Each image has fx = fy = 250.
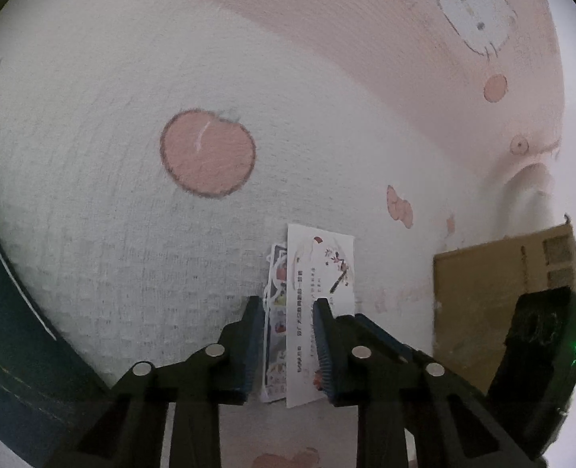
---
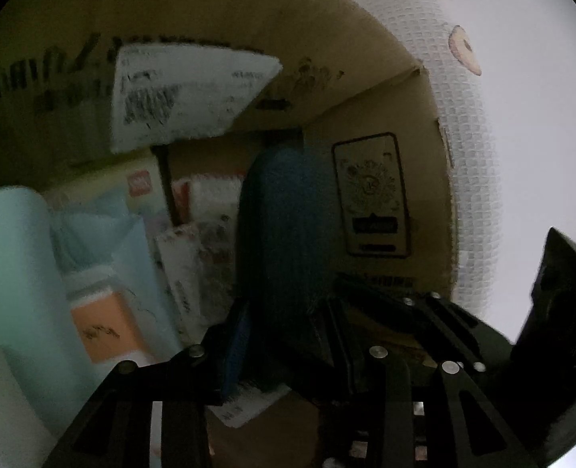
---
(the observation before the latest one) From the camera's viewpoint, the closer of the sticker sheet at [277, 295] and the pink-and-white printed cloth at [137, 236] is the pink-and-white printed cloth.
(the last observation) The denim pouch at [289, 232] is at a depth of 0.122 meters.
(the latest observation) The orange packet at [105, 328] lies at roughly 0.084 meters from the camera.
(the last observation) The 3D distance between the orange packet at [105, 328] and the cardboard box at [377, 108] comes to 0.238 meters.
